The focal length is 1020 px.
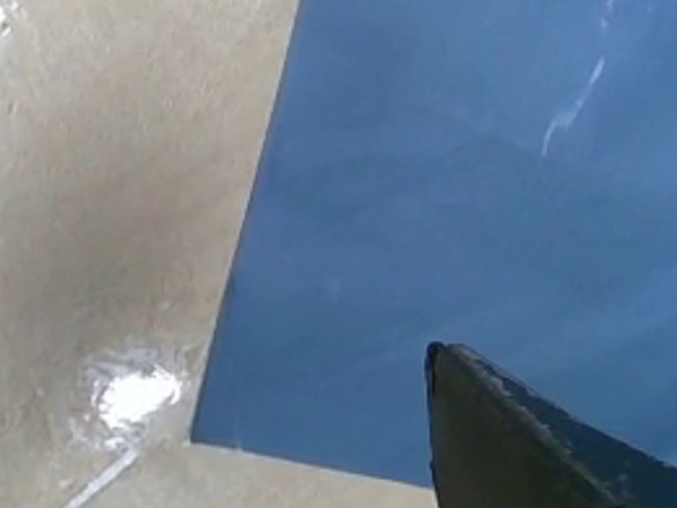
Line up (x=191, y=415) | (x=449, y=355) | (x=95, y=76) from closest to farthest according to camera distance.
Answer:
(x=449, y=355)
(x=95, y=76)
(x=191, y=415)

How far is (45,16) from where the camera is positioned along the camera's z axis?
211 mm

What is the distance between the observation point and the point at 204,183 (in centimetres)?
22.6

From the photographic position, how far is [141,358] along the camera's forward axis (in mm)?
232

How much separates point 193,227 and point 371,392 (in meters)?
0.058

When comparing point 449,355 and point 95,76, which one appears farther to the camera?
point 95,76

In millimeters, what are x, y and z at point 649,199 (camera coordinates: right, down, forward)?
(72, -13, 247)

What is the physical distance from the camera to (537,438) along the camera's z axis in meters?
0.108

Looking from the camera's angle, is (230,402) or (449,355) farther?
(230,402)

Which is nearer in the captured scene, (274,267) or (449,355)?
(449,355)

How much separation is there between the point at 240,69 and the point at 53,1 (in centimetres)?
4.3

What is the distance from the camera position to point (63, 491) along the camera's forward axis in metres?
0.236

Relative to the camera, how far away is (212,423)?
239 millimetres

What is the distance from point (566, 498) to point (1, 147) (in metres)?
0.159

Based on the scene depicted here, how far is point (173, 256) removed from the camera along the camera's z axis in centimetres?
22.8

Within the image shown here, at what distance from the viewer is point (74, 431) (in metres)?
0.233

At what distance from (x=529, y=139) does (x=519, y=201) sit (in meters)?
0.015

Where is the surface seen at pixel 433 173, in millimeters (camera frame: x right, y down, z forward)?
(21, -19, 236)

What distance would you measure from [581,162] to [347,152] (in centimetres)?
5.5

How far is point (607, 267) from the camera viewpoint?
249 millimetres

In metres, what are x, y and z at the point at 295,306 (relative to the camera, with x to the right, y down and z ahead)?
(-0.010, 0.012, 0.237)

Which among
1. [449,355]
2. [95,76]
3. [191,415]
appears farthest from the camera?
[191,415]
